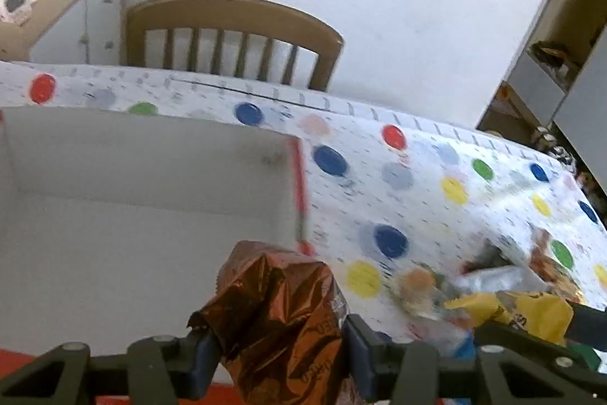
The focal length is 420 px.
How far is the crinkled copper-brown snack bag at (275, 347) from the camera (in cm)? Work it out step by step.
Real size ≈ 4.5 cm
Opposite edges: (233, 379), (343, 298)
Size in the image = sqrt((343 - 233)^2 + (379 - 298)^2) = 137 px
Depth = focal length * real size / size in the image = 420 * 4.5 / 137 = 13.8 cm
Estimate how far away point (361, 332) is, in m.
0.12
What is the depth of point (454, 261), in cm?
43.9
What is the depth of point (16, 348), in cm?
27.0
